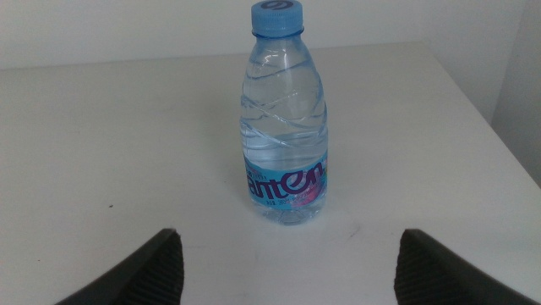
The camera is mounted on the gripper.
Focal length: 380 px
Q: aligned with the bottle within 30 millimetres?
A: Yes
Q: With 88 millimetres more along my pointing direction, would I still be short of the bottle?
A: Yes
